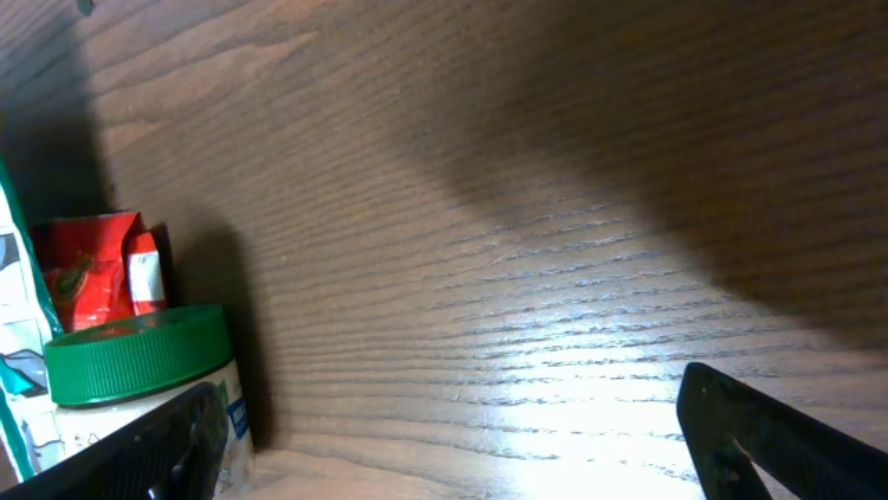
Relative to the gripper, the jar is on the left.
Moving straight along its axis, the tool tip reaches the level of the jar after 6 centimetres.
